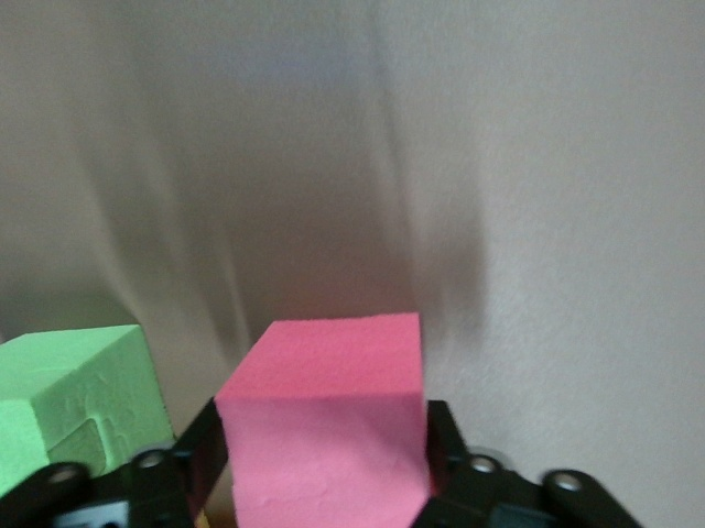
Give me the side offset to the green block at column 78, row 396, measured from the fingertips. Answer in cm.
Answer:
The lateral shift required before the jaws line up with the green block at column 78, row 396 is 8.6 centimeters left.
